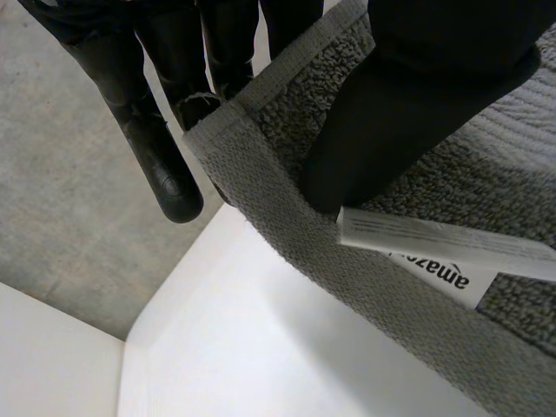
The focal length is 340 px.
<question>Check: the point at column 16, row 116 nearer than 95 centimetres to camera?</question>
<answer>yep</answer>
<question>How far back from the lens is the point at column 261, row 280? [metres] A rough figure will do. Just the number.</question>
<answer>0.32</answer>
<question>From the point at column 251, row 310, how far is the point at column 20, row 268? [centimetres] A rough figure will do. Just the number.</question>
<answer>43</answer>
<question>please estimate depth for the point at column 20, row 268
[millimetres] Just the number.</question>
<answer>513</answer>
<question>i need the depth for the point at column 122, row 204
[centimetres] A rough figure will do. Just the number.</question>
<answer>55</answer>
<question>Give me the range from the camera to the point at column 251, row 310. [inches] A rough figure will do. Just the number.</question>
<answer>12</answer>
